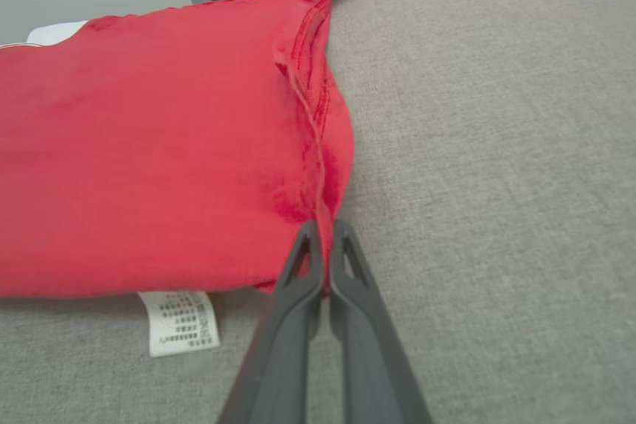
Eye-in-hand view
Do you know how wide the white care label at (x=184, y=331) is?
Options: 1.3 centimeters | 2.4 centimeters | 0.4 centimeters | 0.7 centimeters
2.4 centimeters
